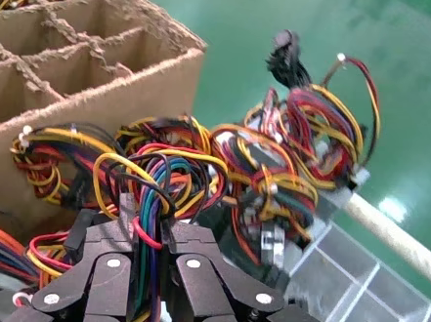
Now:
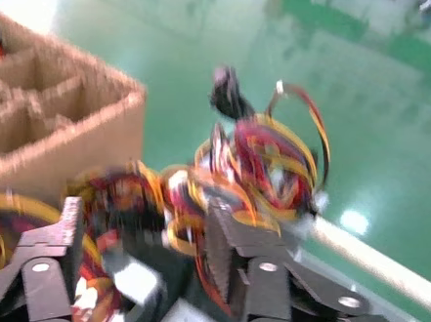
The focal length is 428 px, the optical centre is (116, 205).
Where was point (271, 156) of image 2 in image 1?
[319, 127]
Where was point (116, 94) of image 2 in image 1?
[176, 48]
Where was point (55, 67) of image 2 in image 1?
[119, 15]
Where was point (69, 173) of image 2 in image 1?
[124, 118]
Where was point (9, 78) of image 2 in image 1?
[75, 22]
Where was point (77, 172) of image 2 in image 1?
[132, 120]
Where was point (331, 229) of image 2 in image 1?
[366, 206]
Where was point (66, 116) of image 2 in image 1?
[126, 65]
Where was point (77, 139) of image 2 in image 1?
[135, 86]
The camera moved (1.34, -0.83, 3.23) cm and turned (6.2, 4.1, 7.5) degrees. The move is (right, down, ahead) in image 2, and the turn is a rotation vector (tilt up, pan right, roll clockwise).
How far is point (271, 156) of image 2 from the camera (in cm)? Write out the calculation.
In image 1: (319, 127)
Lens distortion: small
Without the rotation = (319, 127) rotated by (-6.2, -4.1, -7.5) degrees = (271, 153)
Shift in y = 153 - 156 = -3 px, too small to triangulate
Depth by eye: about 40.1 cm
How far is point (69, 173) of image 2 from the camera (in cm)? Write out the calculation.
In image 1: (124, 118)
Lens distortion: small
Without the rotation = (124, 118) rotated by (-6.2, -4.1, -7.5) degrees = (85, 167)
Shift in x = 85 - 69 = 16 px
Pixels from centre = 85 - 116 = -31 px
Depth = (focal length * move right - pixels from centre * move ahead) / shift = (428 * 1.34 - (-31) * 3.23) / 16 = (573.52 - (-100.13)) / 16 = 673.65 / 16 = 42.1 cm
